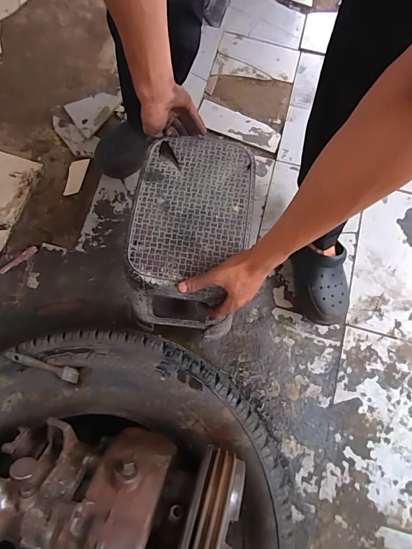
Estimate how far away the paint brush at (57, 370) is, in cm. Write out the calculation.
Edges: (4, 355), (81, 376)
Physical size across the view: about 14.2 cm
Size in the image = sqrt((81 - 4)^2 + (376 - 355)^2) = 80 px
Focal length: about 340 px
Depth = focal length * physical size / size in the image = 340 * 14.2 / 80 = 60.4 cm
